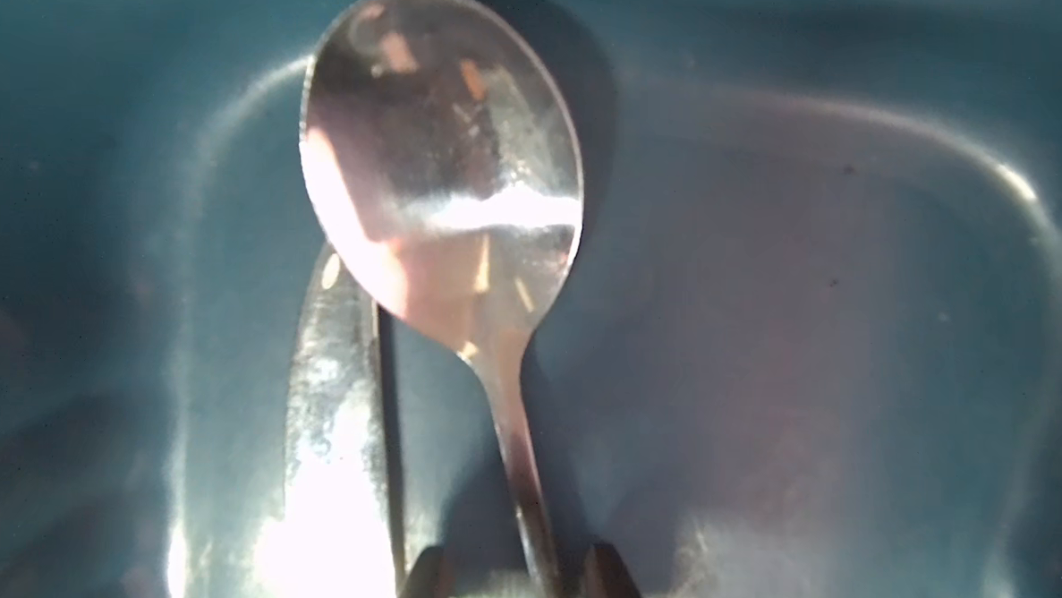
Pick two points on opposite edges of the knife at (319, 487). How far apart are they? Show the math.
Actual size ≈ 1.7 cm
Opposite edges: (282, 491), (387, 482)
Size in the image = √((387 − 282)² + (491 − 482)²) = 105 px
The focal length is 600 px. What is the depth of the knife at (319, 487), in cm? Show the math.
Depth = focal length × actual size ÷ size in the image = 600 × 1.7 ÷ 105 = 9.7 cm
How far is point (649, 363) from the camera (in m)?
0.088
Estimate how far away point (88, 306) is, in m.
0.080
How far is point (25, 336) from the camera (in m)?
0.072
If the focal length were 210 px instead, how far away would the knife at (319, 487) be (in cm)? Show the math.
Depth = focal length × actual size ÷ size in the image = 210 × 1.7 ÷ 105 = 3.4 cm
